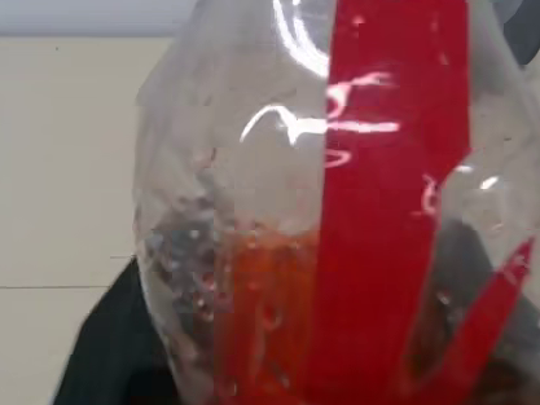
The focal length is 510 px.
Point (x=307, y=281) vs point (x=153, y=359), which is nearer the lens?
point (x=153, y=359)
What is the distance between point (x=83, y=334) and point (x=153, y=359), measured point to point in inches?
0.8 inches
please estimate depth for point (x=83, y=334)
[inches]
2.9 inches
